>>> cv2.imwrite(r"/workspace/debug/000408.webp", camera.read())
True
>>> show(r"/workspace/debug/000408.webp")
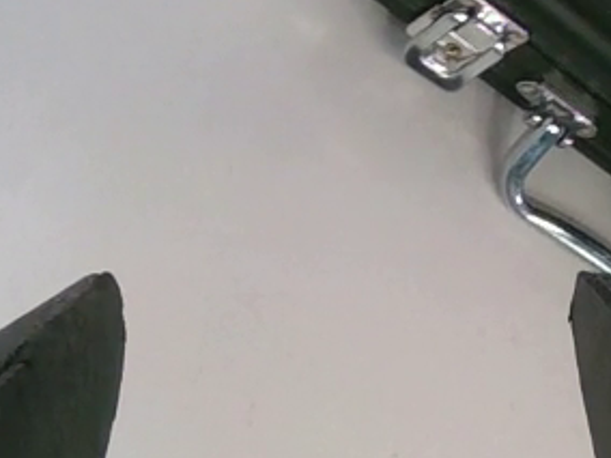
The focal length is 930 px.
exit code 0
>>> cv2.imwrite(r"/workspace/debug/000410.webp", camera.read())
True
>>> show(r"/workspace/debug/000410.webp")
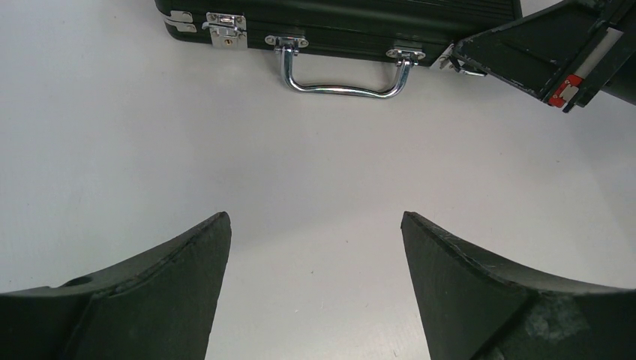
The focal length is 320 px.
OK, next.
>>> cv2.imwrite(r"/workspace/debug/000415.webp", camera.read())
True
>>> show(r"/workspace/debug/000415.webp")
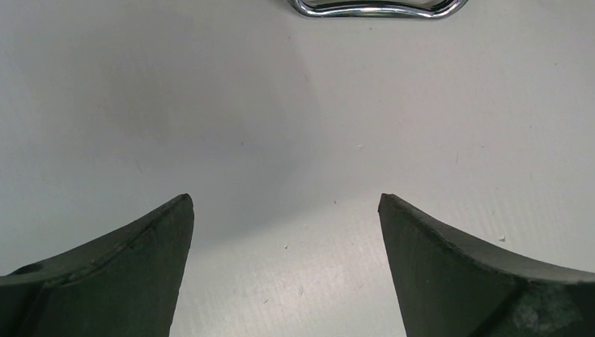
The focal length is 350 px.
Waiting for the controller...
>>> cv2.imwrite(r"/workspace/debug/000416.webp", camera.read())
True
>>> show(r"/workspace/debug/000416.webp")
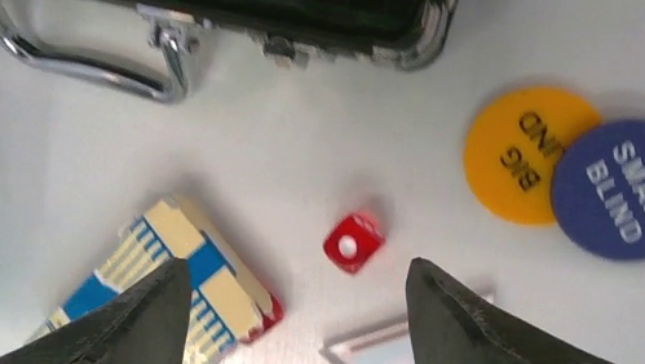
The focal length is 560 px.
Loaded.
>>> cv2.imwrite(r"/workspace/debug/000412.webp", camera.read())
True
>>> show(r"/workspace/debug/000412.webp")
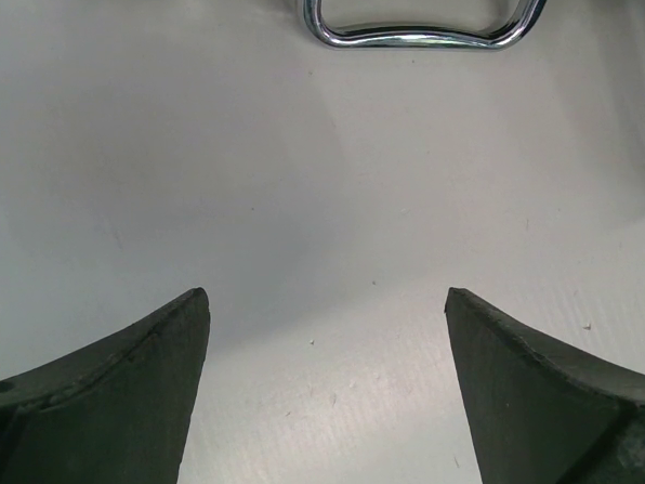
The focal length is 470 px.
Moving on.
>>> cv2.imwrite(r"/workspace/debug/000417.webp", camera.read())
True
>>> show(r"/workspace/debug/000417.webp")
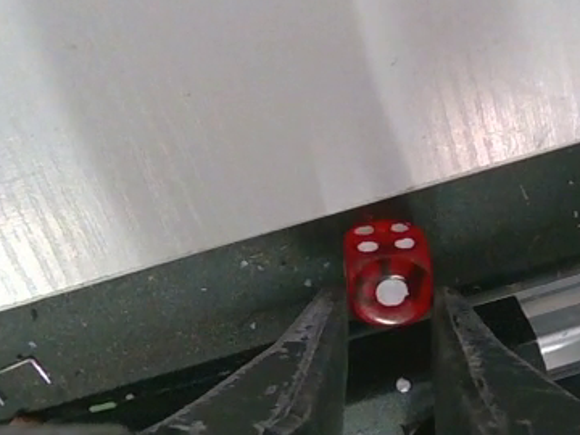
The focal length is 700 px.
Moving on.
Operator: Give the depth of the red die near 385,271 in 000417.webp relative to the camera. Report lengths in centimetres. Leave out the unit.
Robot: 14.1
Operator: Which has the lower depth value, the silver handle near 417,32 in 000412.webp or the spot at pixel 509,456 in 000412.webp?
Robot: spot at pixel 509,456 in 000412.webp
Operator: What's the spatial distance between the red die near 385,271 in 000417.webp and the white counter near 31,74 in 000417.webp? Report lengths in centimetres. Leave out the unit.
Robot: 7.4
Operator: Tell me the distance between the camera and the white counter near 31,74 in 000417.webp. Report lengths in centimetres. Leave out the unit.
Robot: 12.6
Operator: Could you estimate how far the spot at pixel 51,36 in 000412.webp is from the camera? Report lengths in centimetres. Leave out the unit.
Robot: 17.9
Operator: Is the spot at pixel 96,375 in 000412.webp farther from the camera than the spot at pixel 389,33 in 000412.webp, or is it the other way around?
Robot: spot at pixel 389,33 in 000412.webp
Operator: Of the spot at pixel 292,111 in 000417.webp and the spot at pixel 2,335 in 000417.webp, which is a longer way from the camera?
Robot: spot at pixel 2,335 in 000417.webp
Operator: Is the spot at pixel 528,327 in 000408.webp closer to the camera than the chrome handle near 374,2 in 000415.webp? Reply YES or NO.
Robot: NO
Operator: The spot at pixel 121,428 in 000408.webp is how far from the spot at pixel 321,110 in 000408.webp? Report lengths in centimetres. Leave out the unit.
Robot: 12.5
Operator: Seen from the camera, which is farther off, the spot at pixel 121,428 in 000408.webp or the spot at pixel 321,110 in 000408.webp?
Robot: spot at pixel 321,110 in 000408.webp
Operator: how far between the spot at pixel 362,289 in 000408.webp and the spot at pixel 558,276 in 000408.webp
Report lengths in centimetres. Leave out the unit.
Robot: 8.6
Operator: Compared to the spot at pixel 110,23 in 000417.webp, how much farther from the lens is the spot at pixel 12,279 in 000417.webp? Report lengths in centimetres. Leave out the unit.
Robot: 2.0
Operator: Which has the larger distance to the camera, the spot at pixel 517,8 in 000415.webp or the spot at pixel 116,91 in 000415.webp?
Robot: spot at pixel 517,8 in 000415.webp
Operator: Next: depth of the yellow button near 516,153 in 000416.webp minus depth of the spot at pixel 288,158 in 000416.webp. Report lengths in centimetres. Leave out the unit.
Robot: -3.0
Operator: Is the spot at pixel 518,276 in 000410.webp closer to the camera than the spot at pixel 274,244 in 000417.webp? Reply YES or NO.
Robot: YES
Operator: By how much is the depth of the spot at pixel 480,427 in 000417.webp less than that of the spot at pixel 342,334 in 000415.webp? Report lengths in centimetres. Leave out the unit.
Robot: 13.2
